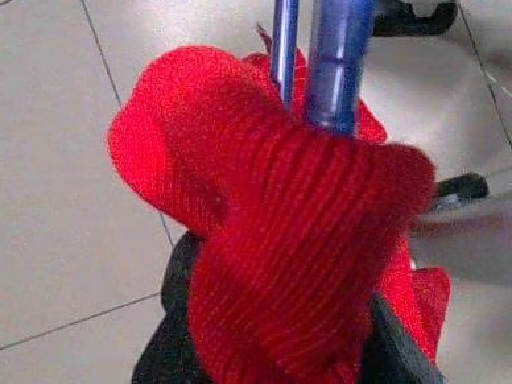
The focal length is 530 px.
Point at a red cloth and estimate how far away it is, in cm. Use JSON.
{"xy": [300, 209], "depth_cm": 5.3}
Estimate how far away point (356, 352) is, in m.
0.062
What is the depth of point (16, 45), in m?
0.882
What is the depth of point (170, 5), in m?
0.846
